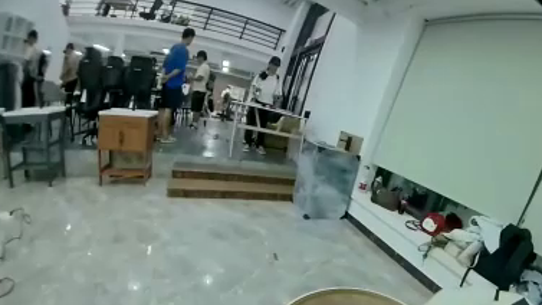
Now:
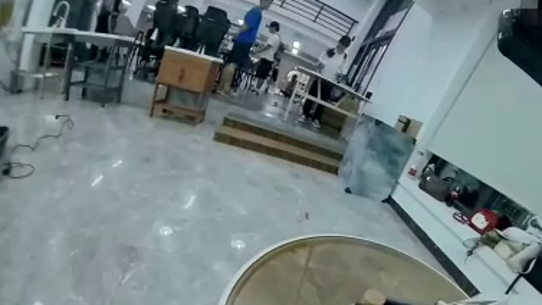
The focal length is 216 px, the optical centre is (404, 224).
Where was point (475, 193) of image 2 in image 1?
[423, 195]
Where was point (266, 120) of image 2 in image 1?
[212, 161]
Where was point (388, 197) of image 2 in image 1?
[345, 213]
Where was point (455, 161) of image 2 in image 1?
[398, 172]
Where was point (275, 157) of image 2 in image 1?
[230, 199]
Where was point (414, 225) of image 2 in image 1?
[374, 236]
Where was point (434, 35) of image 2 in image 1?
[362, 43]
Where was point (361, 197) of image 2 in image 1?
[320, 220]
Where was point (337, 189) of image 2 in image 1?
[296, 218]
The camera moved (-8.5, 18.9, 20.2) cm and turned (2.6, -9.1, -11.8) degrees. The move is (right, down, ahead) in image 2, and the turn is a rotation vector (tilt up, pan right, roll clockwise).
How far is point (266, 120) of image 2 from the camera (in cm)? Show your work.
In image 1: (212, 161)
Lens distortion: too large to triangulate
Estimated depth: about 227.1 cm
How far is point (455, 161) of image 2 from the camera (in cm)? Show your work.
In image 1: (398, 172)
Lens distortion: small
Corrected for the turn = (398, 172) rotated by (-2.6, 9.1, 11.8) degrees = (442, 185)
Parallax in y = 185 - 161 = 24 px
Pixels from centre = 185 - 224 = -39 px
Depth = (focal length * move down - pixels from centre * move ahead) / parallax = (216 * 18.9 - (-39) * 20.2) / 24 = (4082.4 - (-787.8)) / 24 = 4870.2 / 24 = 202.9 cm
